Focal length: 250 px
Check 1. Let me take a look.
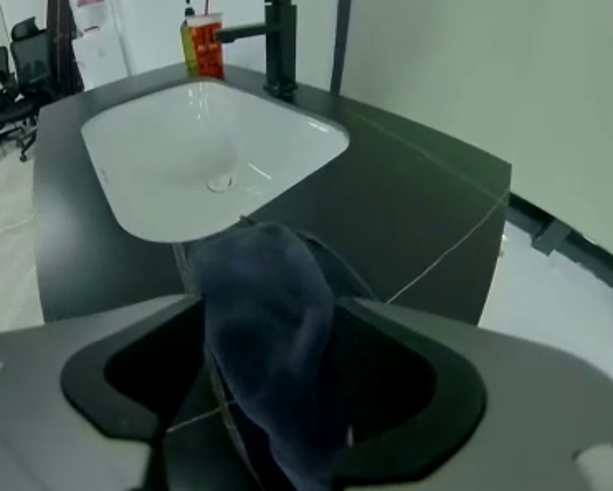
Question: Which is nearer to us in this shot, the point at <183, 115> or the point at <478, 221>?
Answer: The point at <478, 221>

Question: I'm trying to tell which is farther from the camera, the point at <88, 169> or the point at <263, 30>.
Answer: The point at <263, 30>

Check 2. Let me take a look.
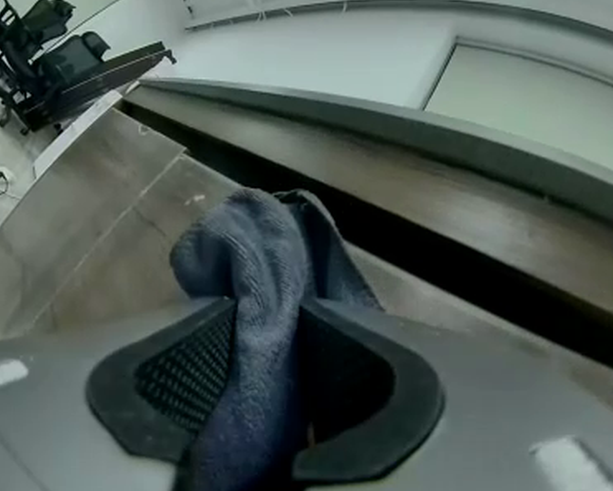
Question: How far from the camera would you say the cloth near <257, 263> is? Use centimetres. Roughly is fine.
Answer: 10 cm

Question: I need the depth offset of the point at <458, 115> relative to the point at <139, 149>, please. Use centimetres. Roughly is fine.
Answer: 76 cm

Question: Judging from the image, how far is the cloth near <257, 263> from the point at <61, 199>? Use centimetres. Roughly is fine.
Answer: 35 cm

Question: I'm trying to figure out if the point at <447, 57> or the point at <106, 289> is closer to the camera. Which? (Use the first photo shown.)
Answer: The point at <106, 289>

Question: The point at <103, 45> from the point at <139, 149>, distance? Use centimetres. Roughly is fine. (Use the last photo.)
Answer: 242 cm

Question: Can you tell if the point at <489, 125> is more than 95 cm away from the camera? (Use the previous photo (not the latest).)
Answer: No

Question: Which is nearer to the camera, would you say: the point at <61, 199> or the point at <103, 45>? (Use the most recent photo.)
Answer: The point at <61, 199>

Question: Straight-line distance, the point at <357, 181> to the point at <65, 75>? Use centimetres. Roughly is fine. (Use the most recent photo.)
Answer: 234 cm

